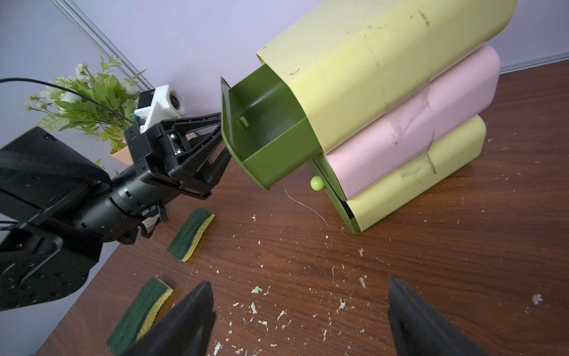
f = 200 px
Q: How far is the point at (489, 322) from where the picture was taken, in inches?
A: 7.7 in
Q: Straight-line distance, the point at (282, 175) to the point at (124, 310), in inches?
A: 19.4 in
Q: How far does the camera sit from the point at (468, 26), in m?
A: 0.155 m
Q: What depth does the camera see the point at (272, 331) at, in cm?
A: 27.5 cm
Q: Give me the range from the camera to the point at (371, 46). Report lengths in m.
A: 0.150 m
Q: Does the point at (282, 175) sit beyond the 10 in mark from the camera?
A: No
